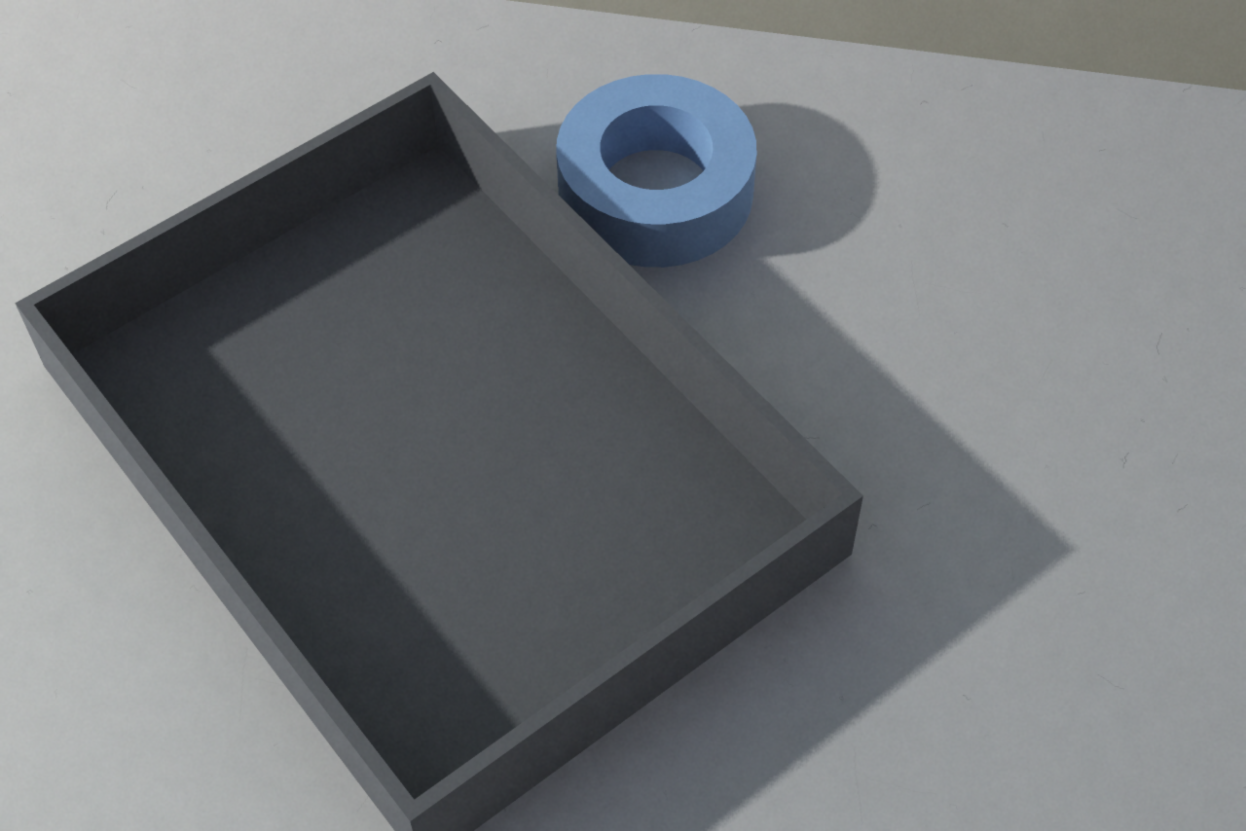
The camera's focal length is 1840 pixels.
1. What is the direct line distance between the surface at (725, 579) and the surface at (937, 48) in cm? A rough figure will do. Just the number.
48
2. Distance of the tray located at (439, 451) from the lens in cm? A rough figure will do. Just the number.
48
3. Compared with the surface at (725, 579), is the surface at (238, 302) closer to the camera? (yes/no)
no
